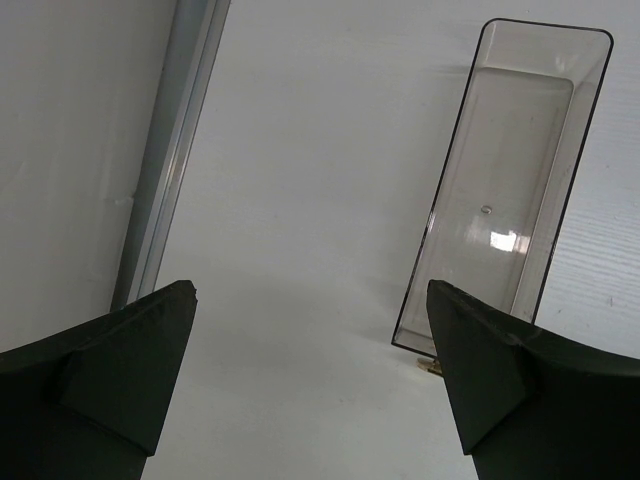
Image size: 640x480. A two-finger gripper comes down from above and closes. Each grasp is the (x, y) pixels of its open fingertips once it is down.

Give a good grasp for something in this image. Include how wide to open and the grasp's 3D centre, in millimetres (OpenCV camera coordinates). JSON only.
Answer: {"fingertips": [[402, 360], [422, 321]], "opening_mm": 31, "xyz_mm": [64, 68, 277]}

